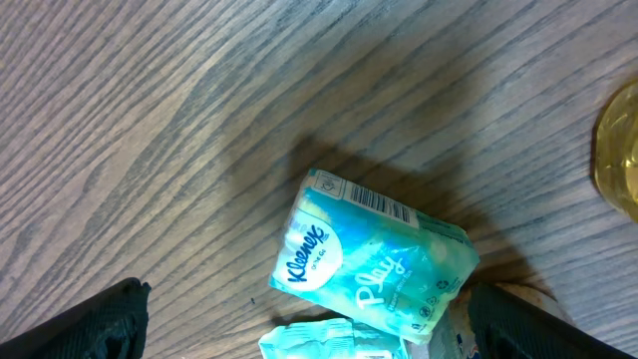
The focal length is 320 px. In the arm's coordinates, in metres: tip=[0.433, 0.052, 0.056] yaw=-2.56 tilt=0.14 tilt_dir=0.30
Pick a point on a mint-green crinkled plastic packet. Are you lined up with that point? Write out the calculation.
Mint-green crinkled plastic packet: at (375, 260)
Going straight down, the gripper lands at: (327, 234)
Error right in the picture ≈ 0.019 m
Error up in the picture ≈ -0.010 m
Picture right, in the arm's axes = (cos(yaw), sin(yaw)) = (cos(-2.56), sin(-2.56)) = (-0.836, -0.549)
Picture up, in the arm's axes = (-sin(yaw), cos(yaw)) = (0.549, -0.836)
Move = error right · picture right + error up · picture up = 0.019 · (-0.836, -0.549) + (-0.010) · (0.549, -0.836) = (-0.021, -0.002) m
New position = tip + move = (0.433, 0.052) + (-0.021, -0.002) = (0.412, 0.050) m
Distance to move = √((-0.021)² + (-0.002)²) = 0.021 m
Lined up (within 0.02 m)? 0.021 ≥ 0.02, so no
